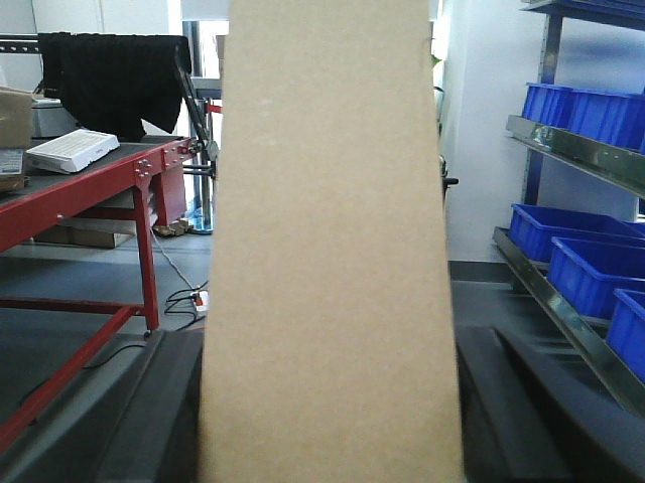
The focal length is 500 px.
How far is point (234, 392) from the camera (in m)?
0.083
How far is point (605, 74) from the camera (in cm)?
203.8
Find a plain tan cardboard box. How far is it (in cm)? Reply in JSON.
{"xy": [328, 200], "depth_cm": 9.1}
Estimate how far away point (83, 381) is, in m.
1.820
